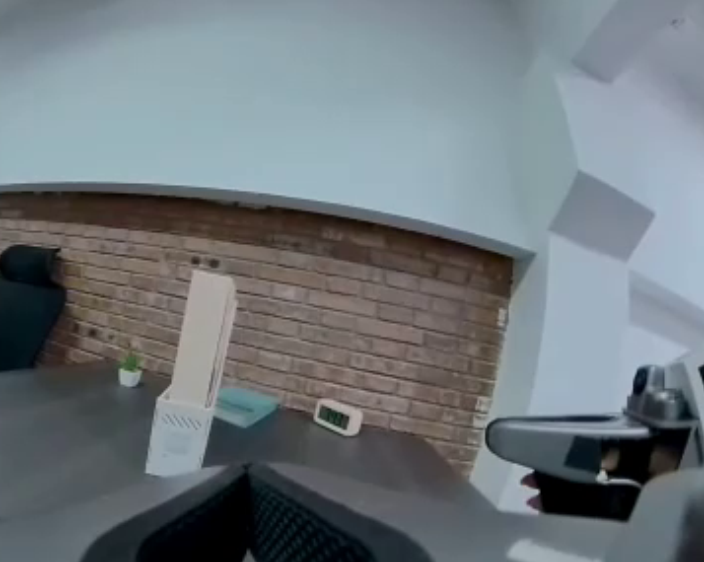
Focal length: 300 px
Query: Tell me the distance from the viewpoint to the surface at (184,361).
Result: 36.1 centimeters.
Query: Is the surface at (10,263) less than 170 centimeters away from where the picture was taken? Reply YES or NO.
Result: YES.
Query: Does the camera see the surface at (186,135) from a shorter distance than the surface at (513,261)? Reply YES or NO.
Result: YES.
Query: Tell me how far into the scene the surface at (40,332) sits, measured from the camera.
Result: I'd estimate 68.0 centimeters.
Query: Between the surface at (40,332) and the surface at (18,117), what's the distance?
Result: 123.9 centimeters
